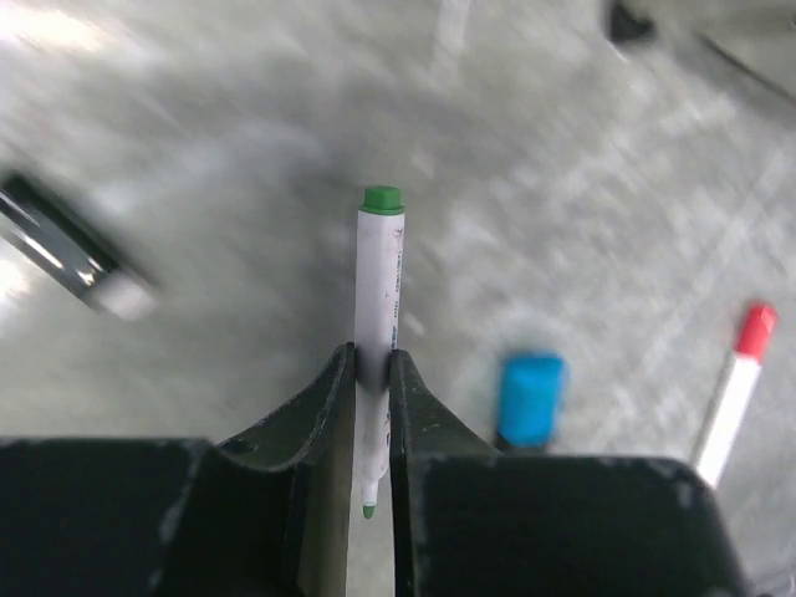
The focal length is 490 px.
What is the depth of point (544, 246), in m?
0.188
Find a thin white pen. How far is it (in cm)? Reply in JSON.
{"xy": [377, 289], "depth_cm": 13.6}
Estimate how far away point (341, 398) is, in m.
0.102
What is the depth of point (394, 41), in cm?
13.7
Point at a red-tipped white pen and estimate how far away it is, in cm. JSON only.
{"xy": [733, 389], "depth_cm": 27.9}
